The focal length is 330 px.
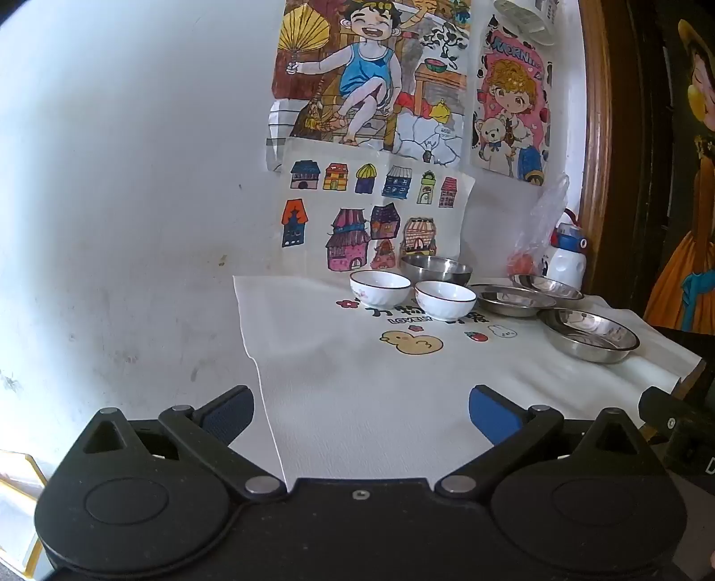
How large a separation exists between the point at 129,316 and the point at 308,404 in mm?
432

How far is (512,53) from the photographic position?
21.54 inches

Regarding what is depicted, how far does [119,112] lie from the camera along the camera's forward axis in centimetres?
35.4

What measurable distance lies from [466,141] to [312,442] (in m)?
0.628

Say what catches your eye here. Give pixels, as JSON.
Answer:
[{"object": "steel bowl", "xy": [435, 268]}]

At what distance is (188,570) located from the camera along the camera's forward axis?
0.034m

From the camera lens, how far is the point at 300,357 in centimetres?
31.4

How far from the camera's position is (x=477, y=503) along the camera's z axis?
0.174 ft

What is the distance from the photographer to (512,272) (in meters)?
0.698

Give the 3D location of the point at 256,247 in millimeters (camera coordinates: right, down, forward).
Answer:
(-173, -101, 530)

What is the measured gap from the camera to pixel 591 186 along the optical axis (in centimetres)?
65.0

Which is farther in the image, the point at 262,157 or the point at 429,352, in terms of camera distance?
the point at 262,157

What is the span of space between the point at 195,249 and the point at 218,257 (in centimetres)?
4.2

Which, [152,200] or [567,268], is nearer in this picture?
[152,200]

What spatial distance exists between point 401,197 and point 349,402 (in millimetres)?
442

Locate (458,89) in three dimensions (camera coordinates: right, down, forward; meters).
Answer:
(0.197, -0.440, 0.546)

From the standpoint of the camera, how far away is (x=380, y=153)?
1.789ft

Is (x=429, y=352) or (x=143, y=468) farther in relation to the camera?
(x=429, y=352)
